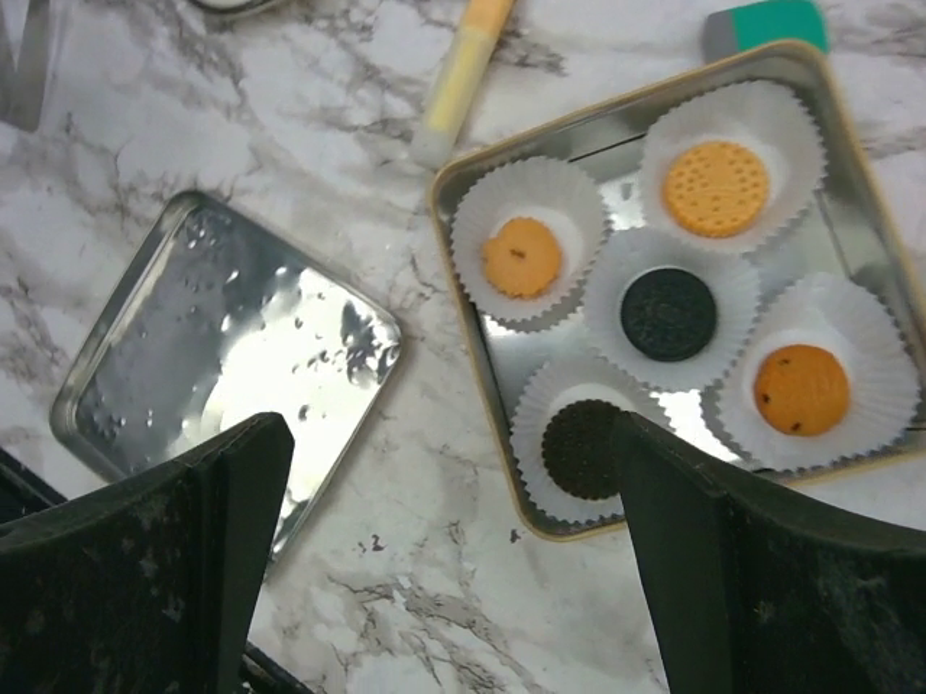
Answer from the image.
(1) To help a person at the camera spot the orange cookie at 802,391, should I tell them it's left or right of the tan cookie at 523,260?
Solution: right
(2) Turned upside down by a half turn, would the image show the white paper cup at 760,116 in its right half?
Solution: no
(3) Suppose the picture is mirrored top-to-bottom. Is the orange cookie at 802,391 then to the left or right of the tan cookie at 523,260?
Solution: right
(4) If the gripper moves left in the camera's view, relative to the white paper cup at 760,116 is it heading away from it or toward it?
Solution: away from it
